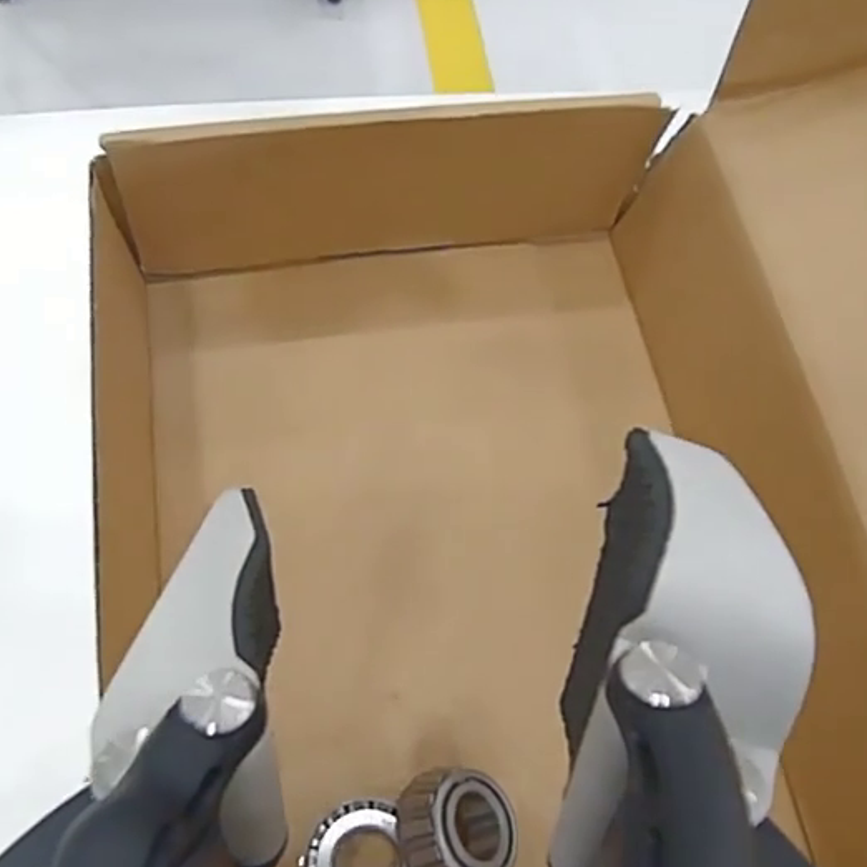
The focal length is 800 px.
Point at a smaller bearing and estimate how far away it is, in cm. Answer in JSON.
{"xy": [352, 819], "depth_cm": 23.4}
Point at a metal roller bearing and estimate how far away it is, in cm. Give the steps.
Pixel: (457, 819)
Opposite edges: (401, 835), (515, 835)
Span in the image = 515 - 401 = 114 px
True span ~ 3.2 cm
Depth = focal length * true span / span in the image = 800 * 3.2 / 114 = 22.5 cm
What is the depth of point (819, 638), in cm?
23.6
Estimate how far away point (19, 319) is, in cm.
31.5
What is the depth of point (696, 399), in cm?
29.0
